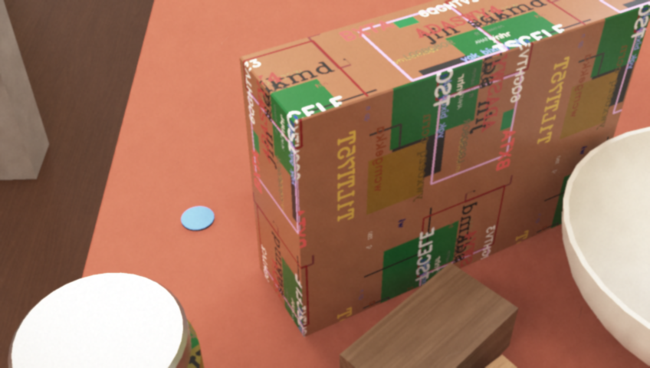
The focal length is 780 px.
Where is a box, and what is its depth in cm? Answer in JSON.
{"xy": [425, 140], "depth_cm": 40.4}
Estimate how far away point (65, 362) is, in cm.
30.5
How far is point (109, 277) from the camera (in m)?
0.337
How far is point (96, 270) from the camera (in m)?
0.501
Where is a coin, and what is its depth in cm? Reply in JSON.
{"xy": [198, 218], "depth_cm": 53.2}
